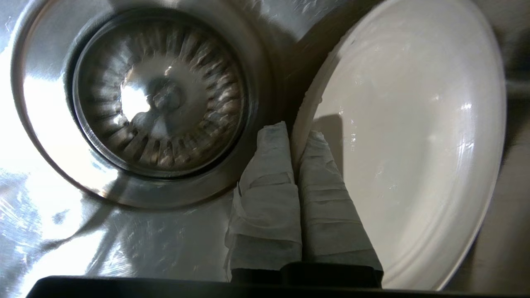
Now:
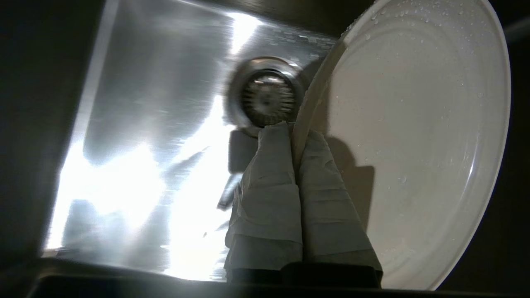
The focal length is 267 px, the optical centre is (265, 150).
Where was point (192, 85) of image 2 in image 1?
out of view
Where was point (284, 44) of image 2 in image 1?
out of view
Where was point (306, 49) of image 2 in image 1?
out of view
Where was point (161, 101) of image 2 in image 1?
out of view
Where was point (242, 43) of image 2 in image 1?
out of view
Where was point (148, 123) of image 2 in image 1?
out of view
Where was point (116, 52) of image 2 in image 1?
out of view
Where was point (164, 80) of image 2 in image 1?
out of view
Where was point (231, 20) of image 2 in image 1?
out of view
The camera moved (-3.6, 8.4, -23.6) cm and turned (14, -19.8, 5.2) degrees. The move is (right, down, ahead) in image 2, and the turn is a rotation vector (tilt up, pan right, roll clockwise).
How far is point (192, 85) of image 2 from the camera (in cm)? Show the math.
Same point in image 1: out of view, so can't triangulate
Depth ~ 36.0 cm
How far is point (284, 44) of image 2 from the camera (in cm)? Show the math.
Same point in image 1: out of view, so can't triangulate
Depth ~ 37.2 cm
